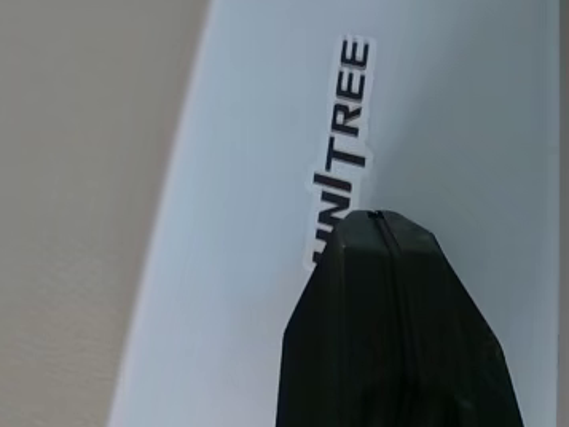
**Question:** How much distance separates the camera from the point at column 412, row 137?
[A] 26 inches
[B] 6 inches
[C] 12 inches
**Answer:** [B]

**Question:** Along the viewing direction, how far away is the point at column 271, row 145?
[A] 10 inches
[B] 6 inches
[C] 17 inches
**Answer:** [B]

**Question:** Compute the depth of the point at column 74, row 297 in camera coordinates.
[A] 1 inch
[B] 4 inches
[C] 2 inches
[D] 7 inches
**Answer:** [D]

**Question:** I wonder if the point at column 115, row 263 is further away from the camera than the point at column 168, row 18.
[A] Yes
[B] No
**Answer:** [B]

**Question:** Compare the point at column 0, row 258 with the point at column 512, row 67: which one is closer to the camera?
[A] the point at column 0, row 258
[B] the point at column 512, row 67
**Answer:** [B]

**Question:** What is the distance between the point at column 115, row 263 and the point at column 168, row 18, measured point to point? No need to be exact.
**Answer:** 3 inches

